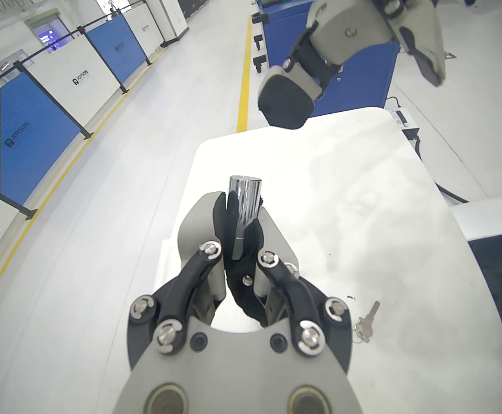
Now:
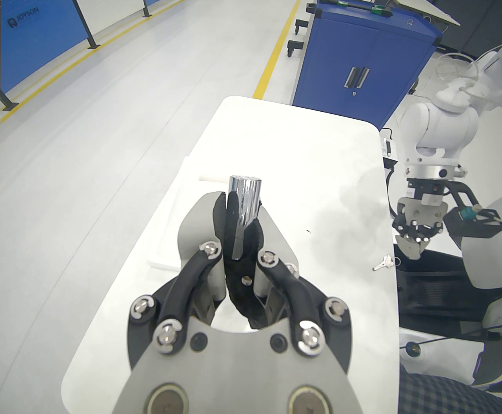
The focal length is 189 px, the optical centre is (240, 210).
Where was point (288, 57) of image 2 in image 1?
[259, 73]
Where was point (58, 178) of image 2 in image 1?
[82, 270]
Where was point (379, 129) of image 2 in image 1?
[382, 105]
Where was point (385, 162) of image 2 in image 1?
[406, 133]
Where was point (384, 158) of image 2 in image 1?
[403, 130]
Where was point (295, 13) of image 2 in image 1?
[251, 32]
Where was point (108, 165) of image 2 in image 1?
[123, 243]
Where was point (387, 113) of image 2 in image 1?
[384, 86]
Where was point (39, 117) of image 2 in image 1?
[57, 215]
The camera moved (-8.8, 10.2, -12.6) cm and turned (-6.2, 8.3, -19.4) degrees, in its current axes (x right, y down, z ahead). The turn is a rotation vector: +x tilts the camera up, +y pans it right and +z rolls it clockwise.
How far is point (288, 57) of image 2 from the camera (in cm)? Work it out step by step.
In image 1: (259, 73)
Lens distortion: too large to triangulate
Depth by eye ≈ 227.9 cm
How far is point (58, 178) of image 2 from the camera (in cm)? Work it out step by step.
In image 1: (82, 270)
Lens distortion: too large to triangulate
Depth by eye ≈ 130.4 cm
